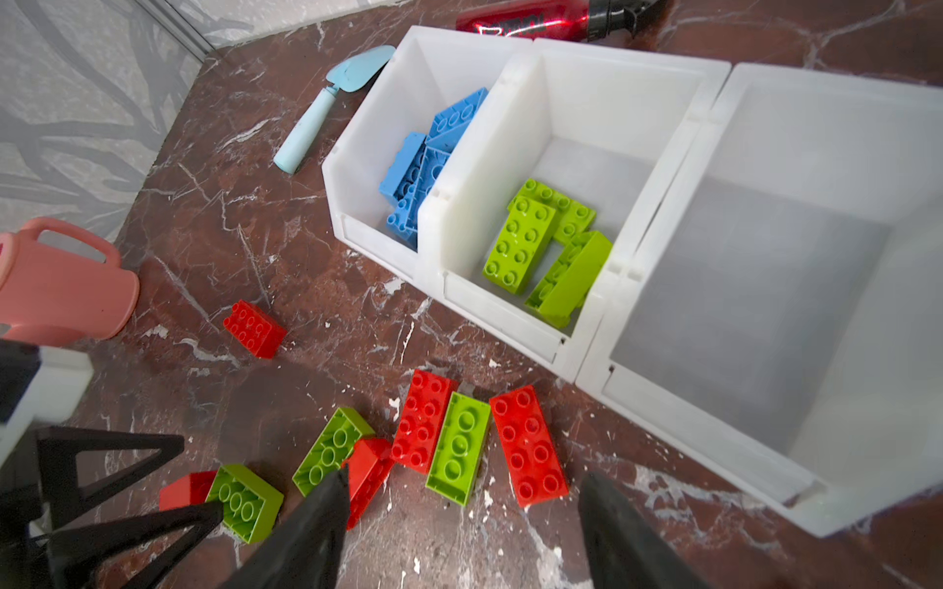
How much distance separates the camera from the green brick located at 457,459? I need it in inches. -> 9.3 in
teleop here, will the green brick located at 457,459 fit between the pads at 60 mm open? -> yes
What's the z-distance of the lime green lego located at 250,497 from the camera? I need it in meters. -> 0.279 m
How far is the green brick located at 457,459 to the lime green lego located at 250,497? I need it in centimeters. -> 18.5 cm
